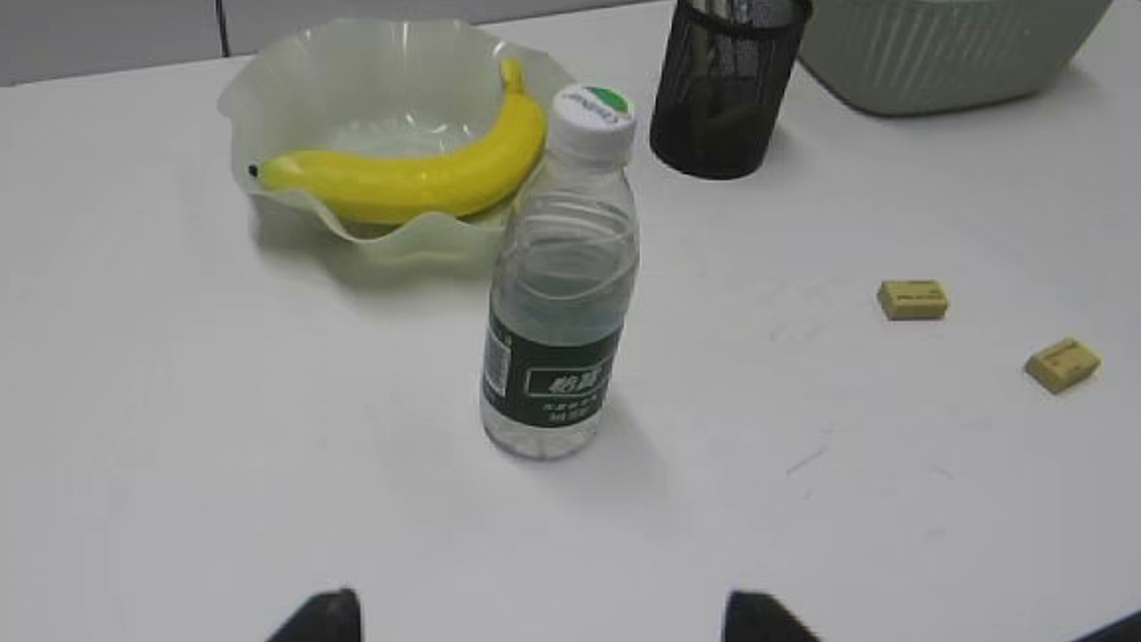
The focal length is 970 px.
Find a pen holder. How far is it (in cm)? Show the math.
Pixel: (726, 70)
Edges: (663, 61), (786, 85)
Size in pixels = sqrt((786 - 663)^2 + (85 - 61)^2) = 125 px
True size ≈ 7.5 cm
Depth = focal length * true size / size in pixels = 970 * 7.5 / 125 = 58.2 cm
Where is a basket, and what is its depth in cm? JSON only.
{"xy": [910, 38], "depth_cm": 63.6}
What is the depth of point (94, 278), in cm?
51.1
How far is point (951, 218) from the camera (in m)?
0.610
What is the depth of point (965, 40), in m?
0.642
